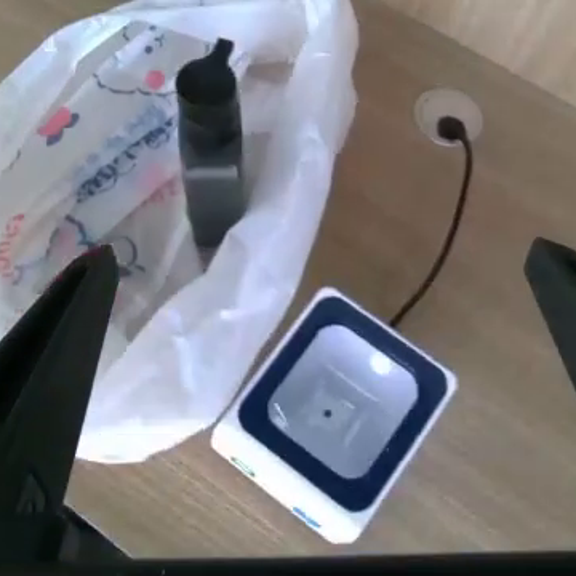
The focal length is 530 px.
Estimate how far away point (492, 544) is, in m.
0.322
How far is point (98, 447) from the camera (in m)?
0.267
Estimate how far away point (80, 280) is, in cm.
10.0
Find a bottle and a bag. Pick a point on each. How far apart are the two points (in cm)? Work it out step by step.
Bottle: at (210, 136), depth ≈ 28.2 cm
Bag: at (61, 178), depth ≈ 35.9 cm
Gap across the image ≈ 11.4 cm
Depth gap = 35.9 - 28.2 = 7.7 cm
Total distance = √(gap across the image² + depth gap²) = √(11.4² + 7.7²) = 13.8 cm
